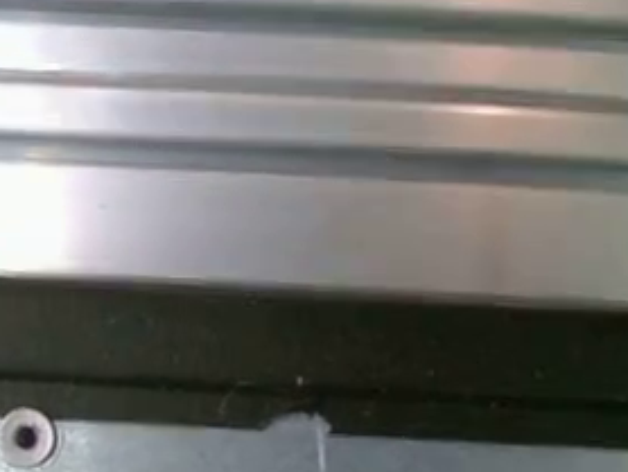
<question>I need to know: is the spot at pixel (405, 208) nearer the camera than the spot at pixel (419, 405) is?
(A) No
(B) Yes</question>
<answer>A</answer>
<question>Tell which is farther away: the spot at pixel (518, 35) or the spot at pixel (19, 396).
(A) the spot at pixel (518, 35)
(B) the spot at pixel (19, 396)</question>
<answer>A</answer>
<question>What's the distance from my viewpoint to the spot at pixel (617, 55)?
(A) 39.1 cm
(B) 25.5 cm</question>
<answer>B</answer>
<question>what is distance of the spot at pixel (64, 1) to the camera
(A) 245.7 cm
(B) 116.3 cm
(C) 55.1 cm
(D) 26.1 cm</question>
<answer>D</answer>
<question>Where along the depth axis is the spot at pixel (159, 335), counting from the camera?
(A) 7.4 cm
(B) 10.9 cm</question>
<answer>A</answer>
